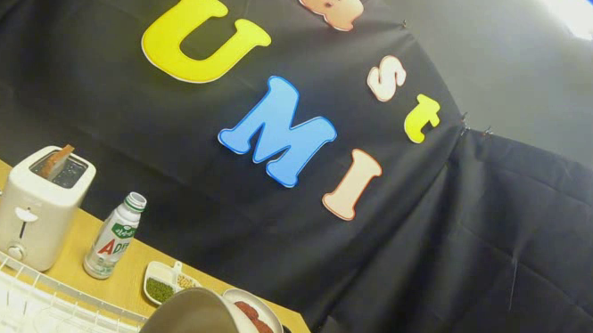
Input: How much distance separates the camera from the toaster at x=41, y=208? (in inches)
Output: ~11 in.
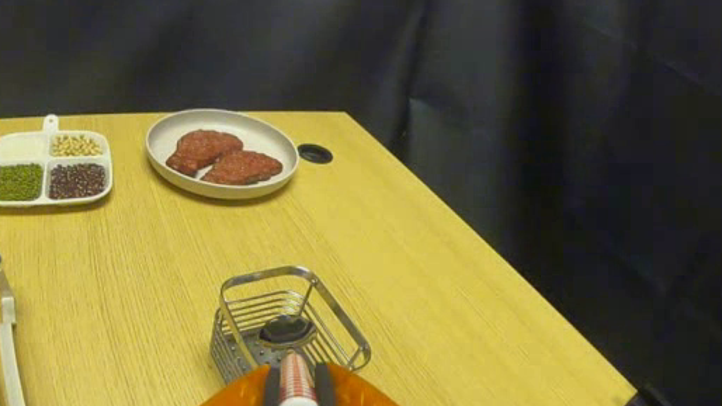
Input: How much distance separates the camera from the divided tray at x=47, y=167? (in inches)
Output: ~17 in.
